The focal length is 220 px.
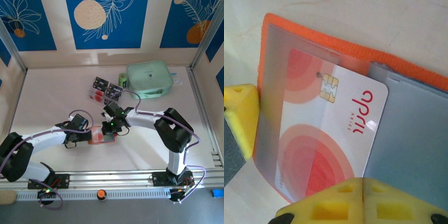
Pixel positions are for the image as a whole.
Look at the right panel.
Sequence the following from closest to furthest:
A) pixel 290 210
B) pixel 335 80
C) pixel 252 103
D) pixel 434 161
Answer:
pixel 290 210
pixel 434 161
pixel 335 80
pixel 252 103

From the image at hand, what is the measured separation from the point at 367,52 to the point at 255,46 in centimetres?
7.5

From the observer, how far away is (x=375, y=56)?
94mm

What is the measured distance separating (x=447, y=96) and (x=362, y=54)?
0.040 meters

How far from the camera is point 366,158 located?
4.34 inches

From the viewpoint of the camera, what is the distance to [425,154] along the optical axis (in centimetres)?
9.0

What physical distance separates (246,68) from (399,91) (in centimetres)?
10.1

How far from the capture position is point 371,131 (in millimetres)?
105

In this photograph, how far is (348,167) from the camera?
118mm

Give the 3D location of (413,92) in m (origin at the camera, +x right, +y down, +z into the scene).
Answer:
(0.031, -0.008, 0.088)

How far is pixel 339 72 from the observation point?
0.107m

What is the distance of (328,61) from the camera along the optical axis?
0.358 ft

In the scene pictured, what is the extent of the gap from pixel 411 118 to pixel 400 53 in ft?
0.089

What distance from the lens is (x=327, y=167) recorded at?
0.127 metres

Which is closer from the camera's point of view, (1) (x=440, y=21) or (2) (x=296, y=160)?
(1) (x=440, y=21)

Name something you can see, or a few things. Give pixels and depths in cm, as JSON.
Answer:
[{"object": "card holder", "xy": [321, 37], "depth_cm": 10.8}, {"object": "credit card", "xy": [335, 122], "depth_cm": 11.6}]

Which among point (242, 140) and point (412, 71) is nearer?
point (412, 71)

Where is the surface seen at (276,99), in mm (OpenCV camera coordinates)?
(-35, -8, 138)
